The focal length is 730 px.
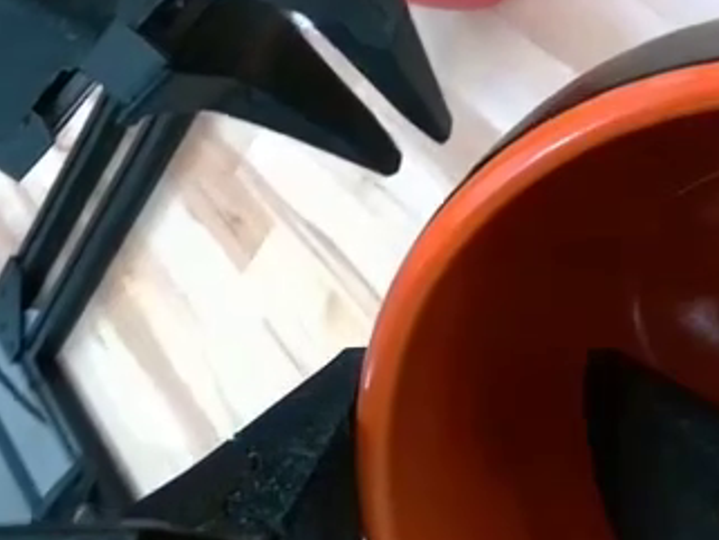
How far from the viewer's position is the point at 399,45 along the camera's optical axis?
0.652 feet

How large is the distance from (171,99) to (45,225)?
0.462m

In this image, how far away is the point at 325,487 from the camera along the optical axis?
0.233 ft

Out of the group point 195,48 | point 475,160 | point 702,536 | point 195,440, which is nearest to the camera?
point 702,536

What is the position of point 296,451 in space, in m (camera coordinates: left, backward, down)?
(0.006, -0.073, 0.018)

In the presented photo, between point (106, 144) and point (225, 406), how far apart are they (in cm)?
22.8

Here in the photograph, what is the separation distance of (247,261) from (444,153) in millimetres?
168

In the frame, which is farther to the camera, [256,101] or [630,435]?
[256,101]

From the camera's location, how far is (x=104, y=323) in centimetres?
60.0

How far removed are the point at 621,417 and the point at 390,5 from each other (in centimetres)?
14.5

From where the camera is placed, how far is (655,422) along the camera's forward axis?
79 mm

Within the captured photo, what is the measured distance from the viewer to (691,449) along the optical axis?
0.071 metres

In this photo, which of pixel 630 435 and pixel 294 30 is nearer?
pixel 630 435

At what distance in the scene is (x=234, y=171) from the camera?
0.514 meters

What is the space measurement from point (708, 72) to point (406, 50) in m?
0.147

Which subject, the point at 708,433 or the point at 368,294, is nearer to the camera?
the point at 708,433

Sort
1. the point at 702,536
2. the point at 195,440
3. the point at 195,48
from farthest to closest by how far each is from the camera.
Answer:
the point at 195,440 → the point at 195,48 → the point at 702,536

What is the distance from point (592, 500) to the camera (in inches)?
4.76

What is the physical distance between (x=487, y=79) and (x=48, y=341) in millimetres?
439

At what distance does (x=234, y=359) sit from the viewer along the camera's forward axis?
0.504 meters

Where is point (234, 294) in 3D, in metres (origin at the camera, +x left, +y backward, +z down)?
(0.085, -0.507, 0.017)

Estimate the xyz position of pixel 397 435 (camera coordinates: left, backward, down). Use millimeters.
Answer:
(-5, -89, 20)

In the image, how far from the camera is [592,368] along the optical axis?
0.099 metres
